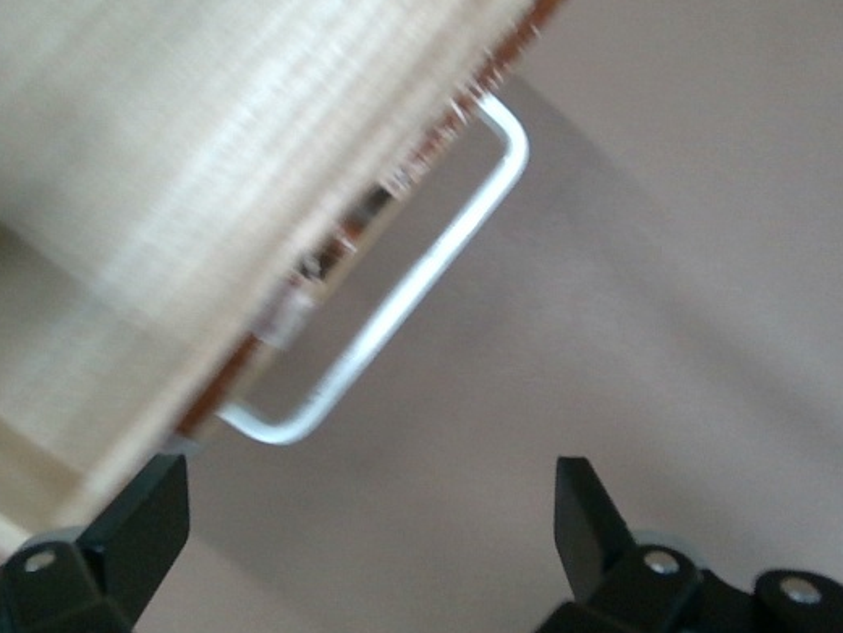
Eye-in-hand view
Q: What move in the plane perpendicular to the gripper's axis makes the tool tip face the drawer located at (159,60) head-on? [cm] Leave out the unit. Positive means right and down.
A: -10.5, -13.9
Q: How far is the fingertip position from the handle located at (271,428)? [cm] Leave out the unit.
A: 9.7
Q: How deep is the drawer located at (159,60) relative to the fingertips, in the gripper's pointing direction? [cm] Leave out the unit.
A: 13.3
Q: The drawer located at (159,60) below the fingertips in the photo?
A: no
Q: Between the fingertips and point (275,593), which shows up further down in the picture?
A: point (275,593)
